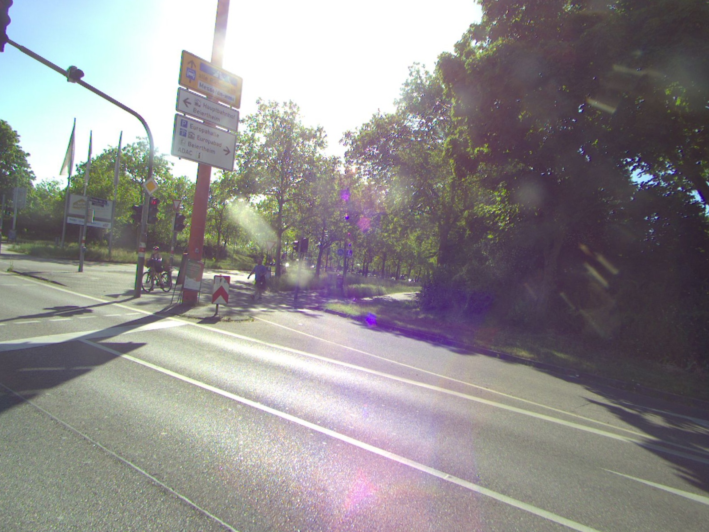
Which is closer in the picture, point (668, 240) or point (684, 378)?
point (684, 378)

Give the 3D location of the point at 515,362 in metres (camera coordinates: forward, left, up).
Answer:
(10.96, -4.04, -2.33)

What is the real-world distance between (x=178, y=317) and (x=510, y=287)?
11.2 meters

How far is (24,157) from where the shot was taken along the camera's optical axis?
5782 cm

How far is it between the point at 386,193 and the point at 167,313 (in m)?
20.5

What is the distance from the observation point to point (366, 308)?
63.6ft

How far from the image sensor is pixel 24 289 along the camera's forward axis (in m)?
12.3

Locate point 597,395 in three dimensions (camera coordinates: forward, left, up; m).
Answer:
(8.23, -4.57, -2.34)

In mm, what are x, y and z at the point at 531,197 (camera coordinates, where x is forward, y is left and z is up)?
(12090, -4837, 1804)

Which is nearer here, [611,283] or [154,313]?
[154,313]

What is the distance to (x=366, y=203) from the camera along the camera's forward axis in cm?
3240

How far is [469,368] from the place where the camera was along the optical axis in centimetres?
919

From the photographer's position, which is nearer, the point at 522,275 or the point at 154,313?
the point at 154,313

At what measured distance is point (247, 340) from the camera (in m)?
8.76

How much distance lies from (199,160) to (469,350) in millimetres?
9389

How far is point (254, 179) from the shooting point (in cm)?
3323

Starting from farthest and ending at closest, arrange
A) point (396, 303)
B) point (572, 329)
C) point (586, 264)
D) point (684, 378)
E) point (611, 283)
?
point (396, 303) → point (586, 264) → point (611, 283) → point (572, 329) → point (684, 378)

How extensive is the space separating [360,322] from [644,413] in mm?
9567

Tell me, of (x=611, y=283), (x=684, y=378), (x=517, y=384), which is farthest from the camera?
(x=611, y=283)

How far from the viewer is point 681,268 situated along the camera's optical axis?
14.3 m

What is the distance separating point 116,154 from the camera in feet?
129

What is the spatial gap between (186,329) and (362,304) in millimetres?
12688

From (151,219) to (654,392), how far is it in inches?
543
